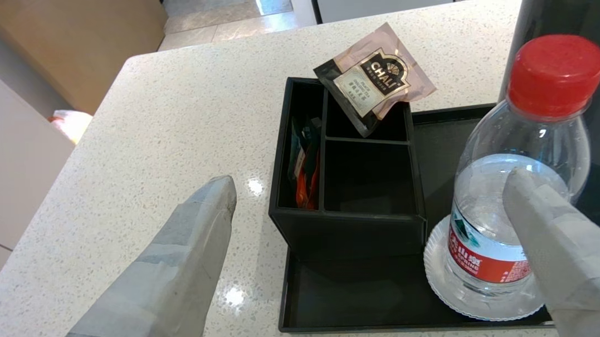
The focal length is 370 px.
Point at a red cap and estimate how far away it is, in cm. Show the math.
Location: (560, 62)
Edges: (548, 116), (565, 34)
Apparent size = √((565 - 548)² + (116 - 34)²) = 84 px
True size ≈ 3.3 cm
Distance from the camera = focal length · true size / apparent size = 370 · 3.3 / 84 = 14.5 cm
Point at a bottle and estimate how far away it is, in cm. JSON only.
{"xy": [528, 137], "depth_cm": 16.7}
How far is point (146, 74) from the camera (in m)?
0.654
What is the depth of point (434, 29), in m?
0.551
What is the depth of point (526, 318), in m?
0.287
